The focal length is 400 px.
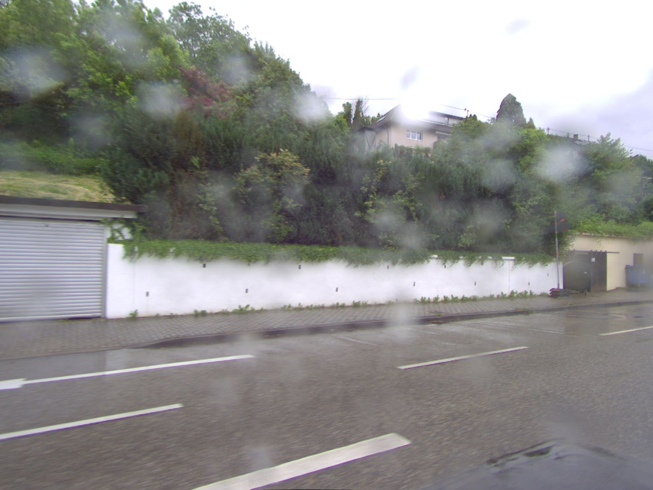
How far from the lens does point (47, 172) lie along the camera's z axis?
18.5m

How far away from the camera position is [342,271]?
1240 cm

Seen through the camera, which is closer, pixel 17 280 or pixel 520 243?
pixel 17 280

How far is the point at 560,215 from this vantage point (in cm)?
1720

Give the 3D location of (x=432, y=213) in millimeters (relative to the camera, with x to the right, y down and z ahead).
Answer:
(3757, -1078, 14545)

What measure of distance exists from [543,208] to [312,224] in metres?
11.3

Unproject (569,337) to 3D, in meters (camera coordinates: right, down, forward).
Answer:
(4.71, 1.72, 7.99)

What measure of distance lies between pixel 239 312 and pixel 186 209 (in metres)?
2.92

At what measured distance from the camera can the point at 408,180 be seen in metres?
13.9

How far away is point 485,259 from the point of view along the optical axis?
1594 centimetres

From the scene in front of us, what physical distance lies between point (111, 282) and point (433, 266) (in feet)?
33.7

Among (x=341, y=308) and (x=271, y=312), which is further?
(x=341, y=308)

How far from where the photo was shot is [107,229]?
9264 mm

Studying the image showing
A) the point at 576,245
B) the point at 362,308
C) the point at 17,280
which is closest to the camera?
the point at 17,280

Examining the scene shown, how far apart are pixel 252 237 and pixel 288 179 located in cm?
192

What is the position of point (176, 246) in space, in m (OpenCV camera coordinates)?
(-3.70, 0.02, 9.74)

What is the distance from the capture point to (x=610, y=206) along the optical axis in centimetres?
2724

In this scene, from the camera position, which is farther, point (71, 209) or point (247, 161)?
point (247, 161)

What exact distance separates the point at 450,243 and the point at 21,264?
13.2 meters

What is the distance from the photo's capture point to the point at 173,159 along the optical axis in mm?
10136

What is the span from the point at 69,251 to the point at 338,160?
7.63 m

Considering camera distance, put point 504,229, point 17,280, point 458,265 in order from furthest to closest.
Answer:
point 504,229
point 458,265
point 17,280

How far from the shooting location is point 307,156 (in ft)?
39.5
